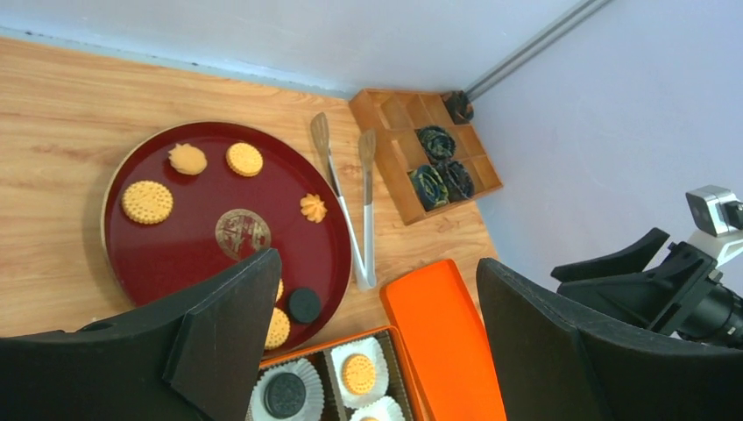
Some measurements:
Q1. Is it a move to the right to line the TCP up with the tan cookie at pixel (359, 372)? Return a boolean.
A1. False

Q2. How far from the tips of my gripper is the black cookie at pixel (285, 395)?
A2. 33.8 cm.

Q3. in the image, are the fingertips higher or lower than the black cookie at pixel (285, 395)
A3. Higher.

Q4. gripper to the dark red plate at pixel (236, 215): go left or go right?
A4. Left.

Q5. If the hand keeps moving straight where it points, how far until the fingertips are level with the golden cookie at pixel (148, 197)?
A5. 18.6 cm.

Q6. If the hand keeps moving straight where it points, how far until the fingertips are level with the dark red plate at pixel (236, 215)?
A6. 21.9 cm.

